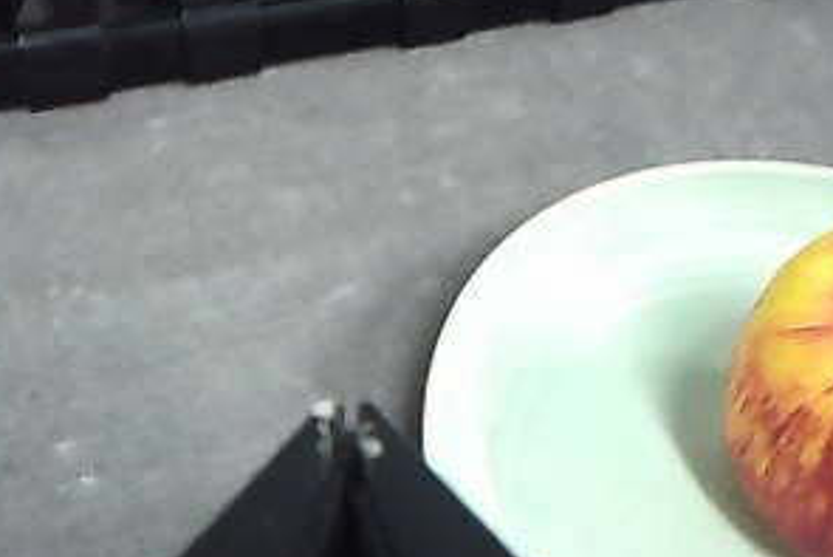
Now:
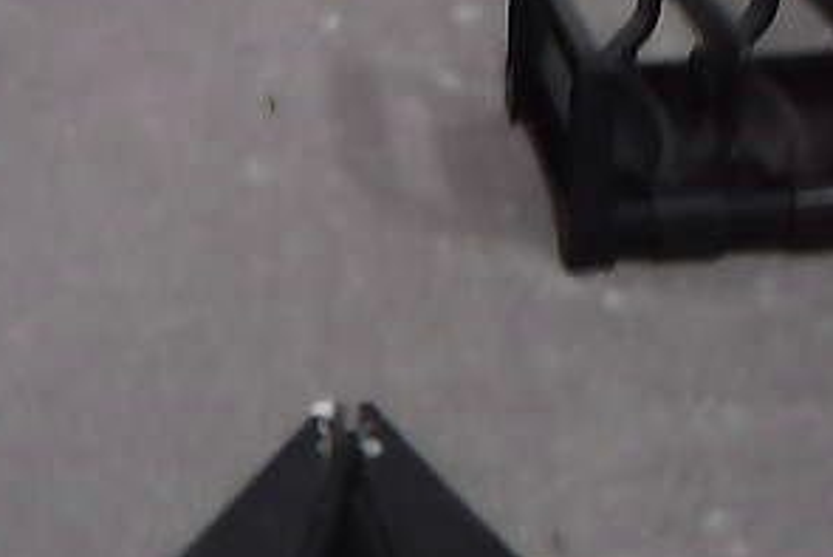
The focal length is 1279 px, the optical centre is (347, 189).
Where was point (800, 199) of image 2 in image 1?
[189, 22]
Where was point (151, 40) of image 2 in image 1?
out of view
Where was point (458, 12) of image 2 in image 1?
out of view
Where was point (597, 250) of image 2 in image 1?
out of view
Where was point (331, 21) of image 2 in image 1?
out of view
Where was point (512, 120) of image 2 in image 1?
out of view
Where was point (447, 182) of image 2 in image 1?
out of view
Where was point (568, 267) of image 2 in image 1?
out of view
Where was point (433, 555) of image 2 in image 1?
on the gripper
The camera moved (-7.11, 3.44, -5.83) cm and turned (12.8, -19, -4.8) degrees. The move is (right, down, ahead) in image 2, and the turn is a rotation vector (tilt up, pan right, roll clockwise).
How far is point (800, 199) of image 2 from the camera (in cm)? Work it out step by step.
Match in image 1: (189, 22)
Lens distortion: small
With the camera's turn undone = (189, 22) rotated by (-12.8, 19, 4.8) degrees = (622, 316)
Shift in x = 622 - 800 = -178 px
Pixels from centre = 622 - 347 = 275 px
Depth = (focal length * move right - pixels from centre * move ahead) / shift = (1279 * (-7.11) - 275 * (-5.83)) / (-178) = (-9093.69 - (-1603.25)) / (-178) = -7490.44 / (-178) = 42.1 cm
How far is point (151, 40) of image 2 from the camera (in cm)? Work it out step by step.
Match in image 1: out of view, so can't triangulate
Depth by eye: about 59.6 cm
